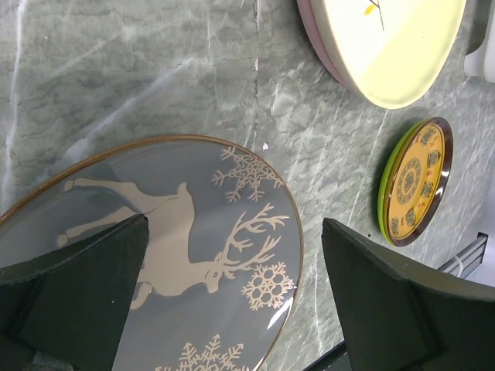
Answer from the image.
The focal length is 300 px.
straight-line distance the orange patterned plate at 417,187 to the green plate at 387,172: 3.7 inches
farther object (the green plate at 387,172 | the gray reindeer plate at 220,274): the green plate
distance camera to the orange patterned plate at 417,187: 14.5 inches
